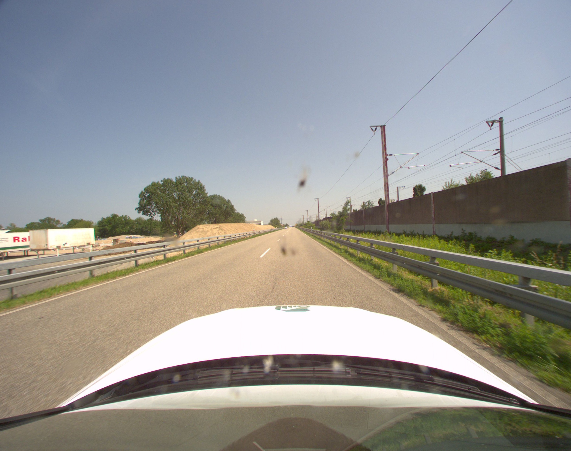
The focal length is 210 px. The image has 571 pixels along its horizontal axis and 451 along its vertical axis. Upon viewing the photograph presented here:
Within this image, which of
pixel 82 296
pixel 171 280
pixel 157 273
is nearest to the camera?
pixel 82 296

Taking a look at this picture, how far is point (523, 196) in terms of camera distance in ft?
30.6

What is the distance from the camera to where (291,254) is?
37.8ft

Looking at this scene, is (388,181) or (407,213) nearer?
(407,213)

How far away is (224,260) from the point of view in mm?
9910

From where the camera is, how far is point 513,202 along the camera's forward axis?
9733mm

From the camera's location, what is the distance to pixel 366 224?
29247mm

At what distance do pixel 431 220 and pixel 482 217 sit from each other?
4.29 meters

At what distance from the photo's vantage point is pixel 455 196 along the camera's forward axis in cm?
1319

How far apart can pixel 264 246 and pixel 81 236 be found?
37988 millimetres

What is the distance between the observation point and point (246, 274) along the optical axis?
6.78 m

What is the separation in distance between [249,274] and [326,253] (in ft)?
19.6

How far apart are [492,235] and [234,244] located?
57.8ft

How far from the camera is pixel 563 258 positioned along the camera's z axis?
7199 millimetres

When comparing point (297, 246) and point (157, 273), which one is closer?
point (157, 273)

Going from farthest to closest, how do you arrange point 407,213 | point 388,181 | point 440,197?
1. point 388,181
2. point 407,213
3. point 440,197

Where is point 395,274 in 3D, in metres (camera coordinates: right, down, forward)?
(2.97, 1.37, 5.97)

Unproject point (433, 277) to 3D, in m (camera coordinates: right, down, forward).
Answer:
(3.06, 1.11, 4.55)

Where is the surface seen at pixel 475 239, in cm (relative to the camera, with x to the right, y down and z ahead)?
(1012, 84, 1162)

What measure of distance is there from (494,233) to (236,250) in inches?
561

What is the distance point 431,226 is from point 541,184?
283 inches

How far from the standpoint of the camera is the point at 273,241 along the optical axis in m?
21.7

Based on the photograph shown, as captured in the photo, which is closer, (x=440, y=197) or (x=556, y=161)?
(x=556, y=161)
